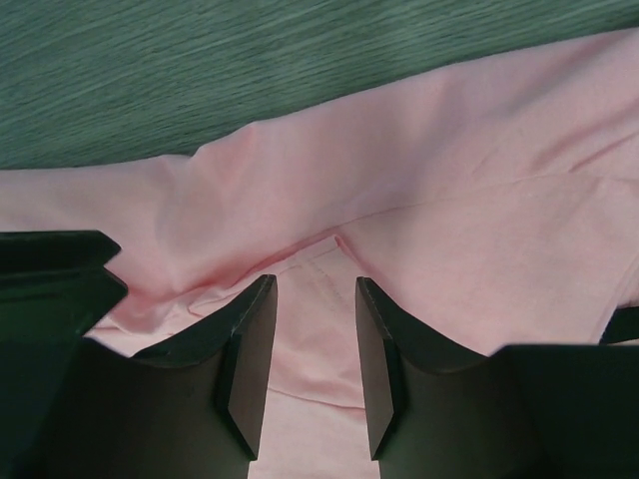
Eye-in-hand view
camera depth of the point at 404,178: 6.3 in
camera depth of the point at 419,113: 6.1 in
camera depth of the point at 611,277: 6.2 in
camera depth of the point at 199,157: 7.4 in
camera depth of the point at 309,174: 6.8 in
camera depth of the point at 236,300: 4.5 in
